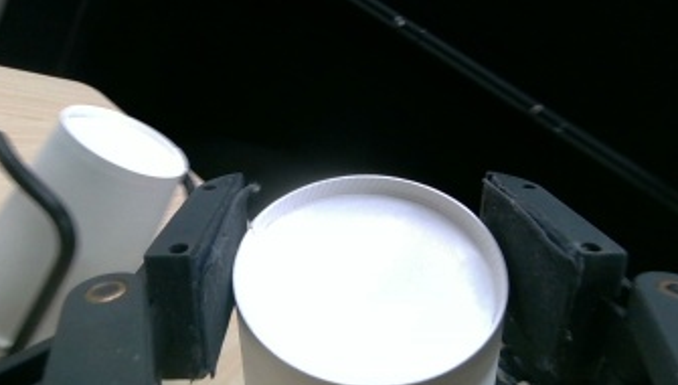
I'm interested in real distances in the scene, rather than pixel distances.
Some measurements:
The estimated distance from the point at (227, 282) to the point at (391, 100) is 106 cm.
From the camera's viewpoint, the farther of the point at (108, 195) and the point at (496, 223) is the point at (108, 195).
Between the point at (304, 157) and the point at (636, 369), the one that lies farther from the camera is the point at (304, 157).
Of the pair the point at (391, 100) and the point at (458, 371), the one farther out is the point at (391, 100).
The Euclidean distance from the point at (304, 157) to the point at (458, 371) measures 112 cm.
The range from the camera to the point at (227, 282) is 9 cm.
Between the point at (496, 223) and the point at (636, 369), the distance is 4 cm.
